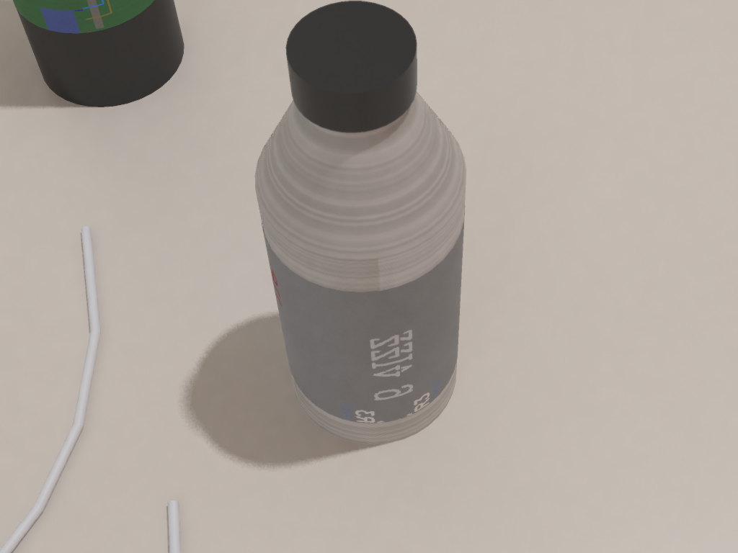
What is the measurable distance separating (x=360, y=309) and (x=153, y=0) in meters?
0.191

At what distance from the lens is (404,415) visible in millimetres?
351

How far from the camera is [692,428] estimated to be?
0.363 m

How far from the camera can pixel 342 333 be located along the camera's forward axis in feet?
1.016

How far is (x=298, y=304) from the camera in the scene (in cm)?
30.9

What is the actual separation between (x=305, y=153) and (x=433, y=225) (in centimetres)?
3.7

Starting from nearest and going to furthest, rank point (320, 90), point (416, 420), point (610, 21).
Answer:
point (320, 90)
point (416, 420)
point (610, 21)

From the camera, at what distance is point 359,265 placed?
11.08 inches

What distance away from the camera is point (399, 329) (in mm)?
309

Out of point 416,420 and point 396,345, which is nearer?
point 396,345

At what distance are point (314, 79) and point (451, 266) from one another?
0.075 m

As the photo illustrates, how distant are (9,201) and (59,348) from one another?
0.236 ft

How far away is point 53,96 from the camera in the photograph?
0.459m

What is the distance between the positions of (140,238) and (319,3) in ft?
0.454

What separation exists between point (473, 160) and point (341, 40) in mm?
178

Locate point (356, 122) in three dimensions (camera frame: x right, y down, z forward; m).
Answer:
(-0.003, -0.035, 0.257)

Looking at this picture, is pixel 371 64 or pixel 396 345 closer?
pixel 371 64

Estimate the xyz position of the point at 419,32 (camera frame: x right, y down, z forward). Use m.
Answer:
(0.021, -0.102, 0.471)

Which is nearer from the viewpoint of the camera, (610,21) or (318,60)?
(318,60)

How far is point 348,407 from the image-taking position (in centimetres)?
34.5

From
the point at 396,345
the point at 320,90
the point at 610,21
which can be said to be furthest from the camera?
the point at 610,21

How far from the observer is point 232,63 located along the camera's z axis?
46.5cm

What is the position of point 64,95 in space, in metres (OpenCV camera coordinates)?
(-0.123, -0.073, 0.454)
